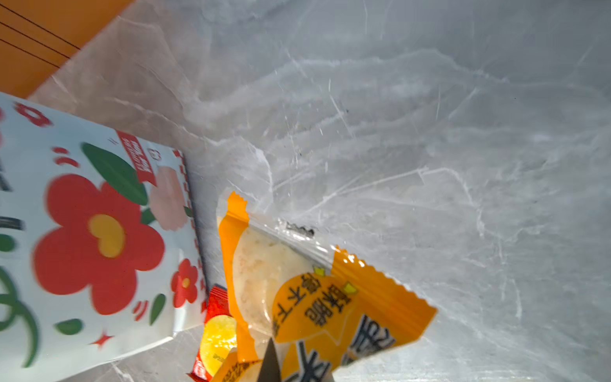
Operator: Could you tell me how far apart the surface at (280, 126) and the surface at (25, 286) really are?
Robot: 244 mm
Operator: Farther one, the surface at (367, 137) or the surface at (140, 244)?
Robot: The surface at (367, 137)
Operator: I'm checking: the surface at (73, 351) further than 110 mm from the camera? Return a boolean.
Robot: True
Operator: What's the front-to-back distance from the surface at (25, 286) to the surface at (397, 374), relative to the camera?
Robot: 88 mm
